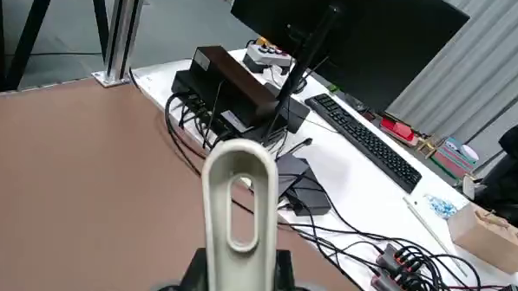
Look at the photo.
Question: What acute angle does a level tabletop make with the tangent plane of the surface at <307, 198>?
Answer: 10°

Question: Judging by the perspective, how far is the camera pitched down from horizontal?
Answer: 35°

